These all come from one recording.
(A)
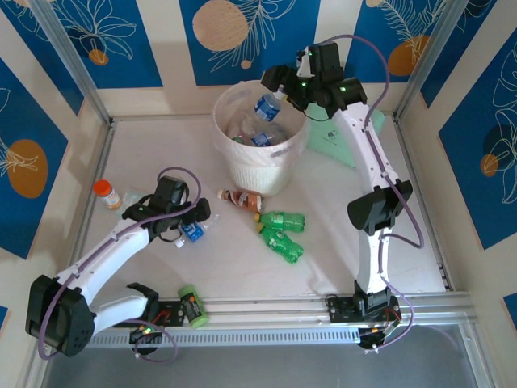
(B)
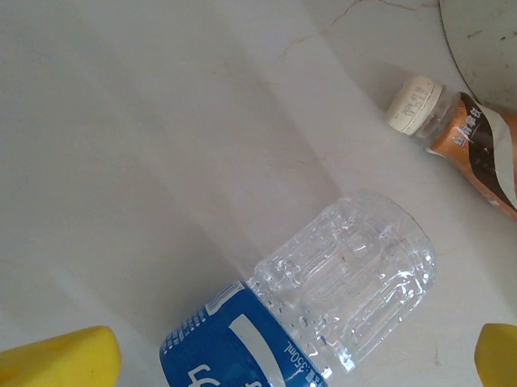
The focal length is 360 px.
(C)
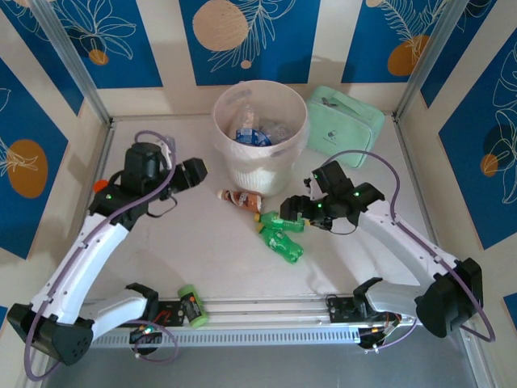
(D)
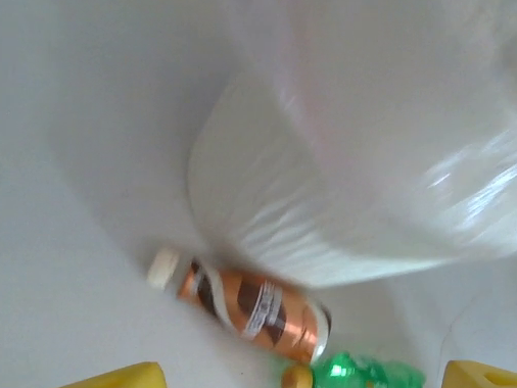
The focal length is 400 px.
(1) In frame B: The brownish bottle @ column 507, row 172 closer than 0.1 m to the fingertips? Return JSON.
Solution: {"result": false}
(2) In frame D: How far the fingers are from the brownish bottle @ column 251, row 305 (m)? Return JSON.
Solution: {"result_m": 0.246}
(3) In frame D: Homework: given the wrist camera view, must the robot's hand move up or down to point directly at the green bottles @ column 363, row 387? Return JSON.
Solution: {"result": "down"}
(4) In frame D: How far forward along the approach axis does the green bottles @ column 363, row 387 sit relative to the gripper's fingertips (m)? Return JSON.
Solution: {"result_m": 0.200}
